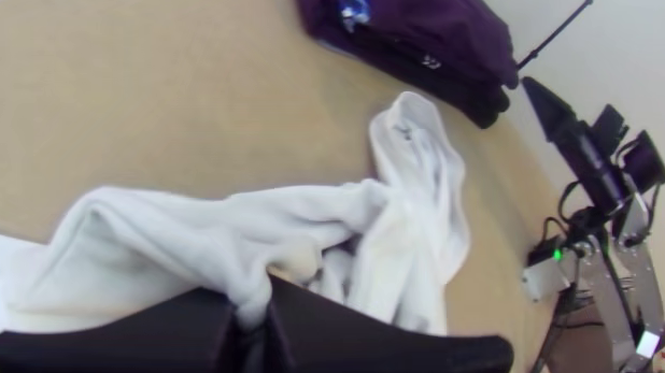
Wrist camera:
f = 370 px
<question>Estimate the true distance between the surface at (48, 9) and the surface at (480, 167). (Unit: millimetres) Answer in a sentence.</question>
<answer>Taking depth into account, the surface at (48, 9) and the surface at (480, 167) are 611 millimetres apart.</answer>
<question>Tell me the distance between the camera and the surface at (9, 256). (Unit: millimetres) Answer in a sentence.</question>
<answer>The depth of the surface at (9, 256) is 179 millimetres.</answer>
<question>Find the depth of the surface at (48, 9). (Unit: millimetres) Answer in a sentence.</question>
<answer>The z-distance from the camera to the surface at (48, 9) is 284 millimetres.</answer>
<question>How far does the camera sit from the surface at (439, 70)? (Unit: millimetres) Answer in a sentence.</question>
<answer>In this image, the depth of the surface at (439, 70) is roughly 512 millimetres.</answer>
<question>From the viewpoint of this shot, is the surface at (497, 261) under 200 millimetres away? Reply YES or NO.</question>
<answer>NO</answer>
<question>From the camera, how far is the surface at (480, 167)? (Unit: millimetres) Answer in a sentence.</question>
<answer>The z-distance from the camera to the surface at (480, 167) is 540 millimetres.</answer>
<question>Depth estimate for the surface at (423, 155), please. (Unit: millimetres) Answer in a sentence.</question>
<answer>Seen from the camera, the surface at (423, 155) lies at a depth of 402 millimetres.</answer>
